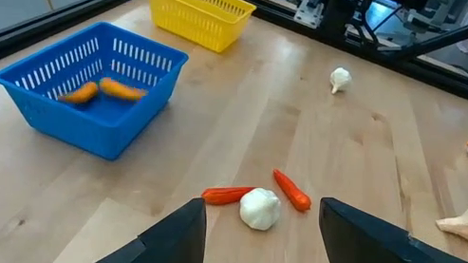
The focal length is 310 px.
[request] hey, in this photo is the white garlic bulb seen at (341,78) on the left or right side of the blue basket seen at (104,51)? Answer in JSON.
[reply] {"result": "right"}
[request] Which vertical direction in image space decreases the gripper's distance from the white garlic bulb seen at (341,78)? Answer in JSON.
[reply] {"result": "up"}
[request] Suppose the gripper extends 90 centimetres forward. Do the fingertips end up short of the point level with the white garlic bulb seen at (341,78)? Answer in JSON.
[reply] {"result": false}
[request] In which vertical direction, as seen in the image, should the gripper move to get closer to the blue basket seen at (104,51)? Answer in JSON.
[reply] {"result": "up"}
